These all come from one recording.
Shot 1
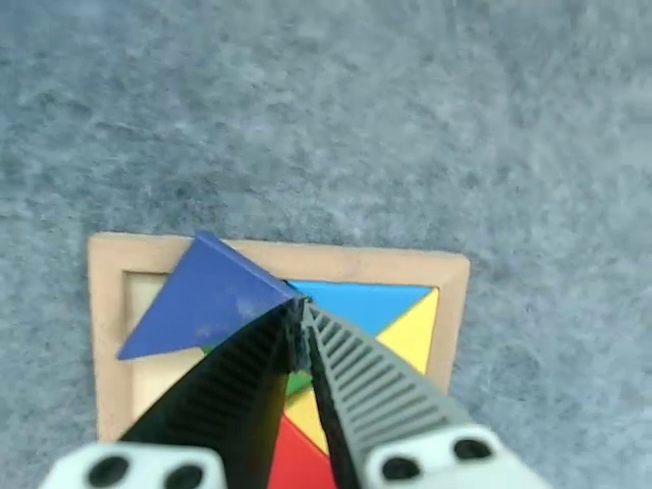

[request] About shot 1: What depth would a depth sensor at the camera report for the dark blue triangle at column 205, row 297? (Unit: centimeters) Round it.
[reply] 14 cm
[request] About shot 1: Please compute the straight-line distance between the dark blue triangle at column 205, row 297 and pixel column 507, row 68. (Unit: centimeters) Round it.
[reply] 12 cm
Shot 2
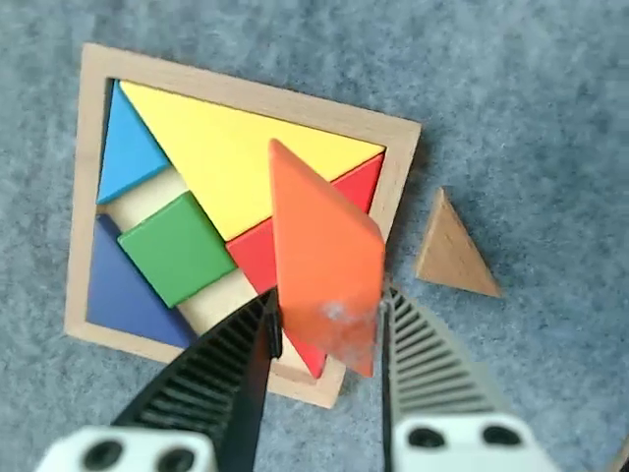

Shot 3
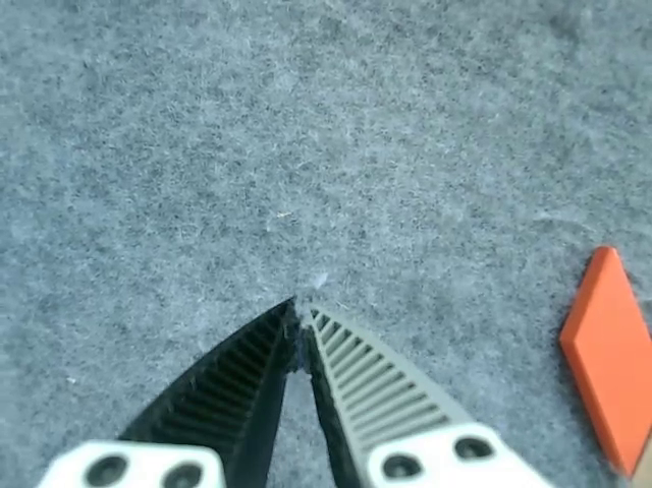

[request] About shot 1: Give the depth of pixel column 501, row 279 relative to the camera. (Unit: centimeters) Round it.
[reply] 16 cm
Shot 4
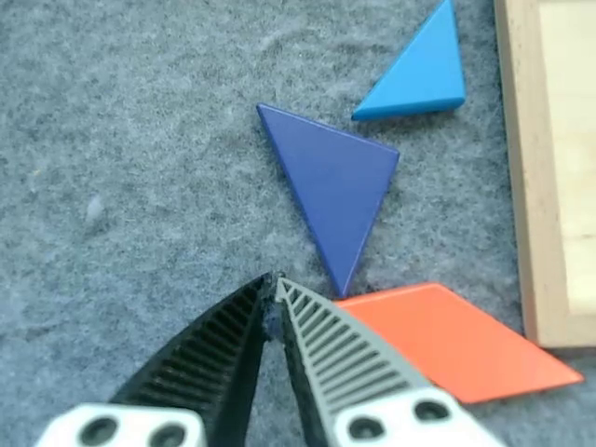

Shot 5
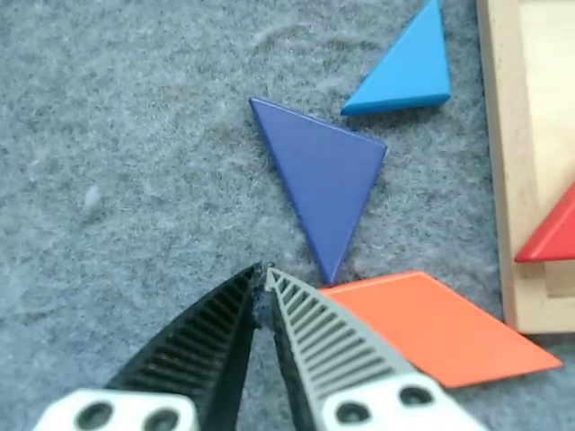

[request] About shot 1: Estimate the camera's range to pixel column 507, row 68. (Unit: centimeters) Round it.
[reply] 14 cm
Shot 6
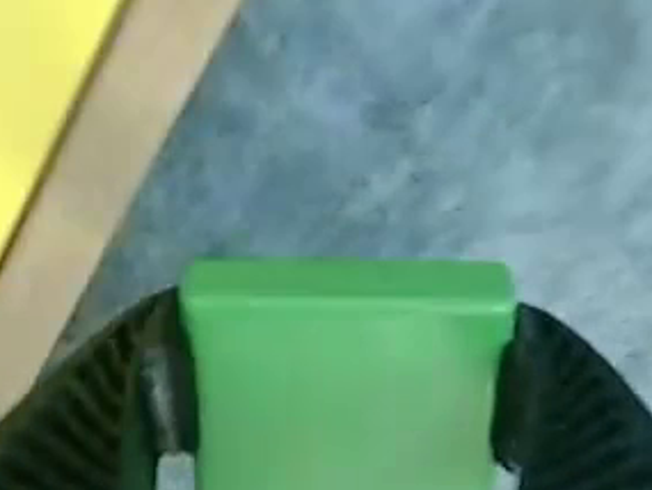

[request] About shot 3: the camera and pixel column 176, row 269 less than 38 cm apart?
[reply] Yes
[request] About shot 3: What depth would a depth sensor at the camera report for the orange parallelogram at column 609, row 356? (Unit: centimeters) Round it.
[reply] 15 cm
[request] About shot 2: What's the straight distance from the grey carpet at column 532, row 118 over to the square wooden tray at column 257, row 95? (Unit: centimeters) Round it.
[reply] 9 cm
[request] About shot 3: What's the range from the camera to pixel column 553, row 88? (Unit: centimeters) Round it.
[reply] 16 cm
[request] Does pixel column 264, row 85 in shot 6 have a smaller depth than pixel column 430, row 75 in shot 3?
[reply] Yes
